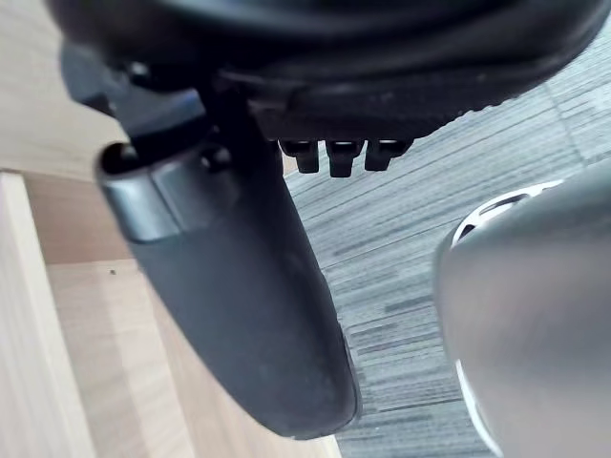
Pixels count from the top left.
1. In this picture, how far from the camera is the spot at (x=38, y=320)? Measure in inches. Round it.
roughly 11 in
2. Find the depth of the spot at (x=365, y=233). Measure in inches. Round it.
roughly 24 in
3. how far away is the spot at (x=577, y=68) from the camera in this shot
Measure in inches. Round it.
roughly 18 in
